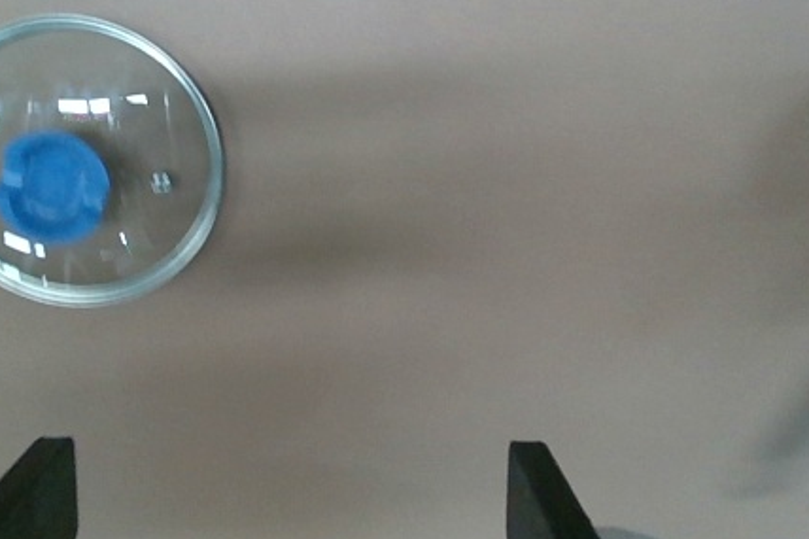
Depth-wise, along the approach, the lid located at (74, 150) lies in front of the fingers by 231 mm.
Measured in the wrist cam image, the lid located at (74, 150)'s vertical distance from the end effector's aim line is 56 mm up.
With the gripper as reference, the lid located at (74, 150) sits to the left.
